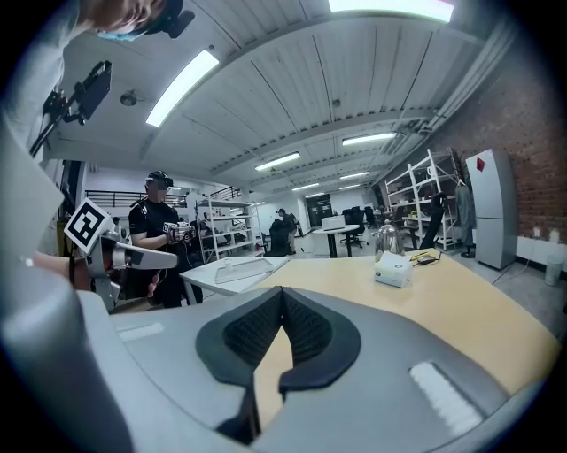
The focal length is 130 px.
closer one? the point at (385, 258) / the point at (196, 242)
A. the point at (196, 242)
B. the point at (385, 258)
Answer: B.
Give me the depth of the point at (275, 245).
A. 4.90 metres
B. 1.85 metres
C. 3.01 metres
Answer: C.
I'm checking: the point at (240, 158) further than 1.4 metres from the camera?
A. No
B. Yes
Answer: B.
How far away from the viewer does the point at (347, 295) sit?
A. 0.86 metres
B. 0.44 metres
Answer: B.
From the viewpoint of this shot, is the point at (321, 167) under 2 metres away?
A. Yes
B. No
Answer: B.
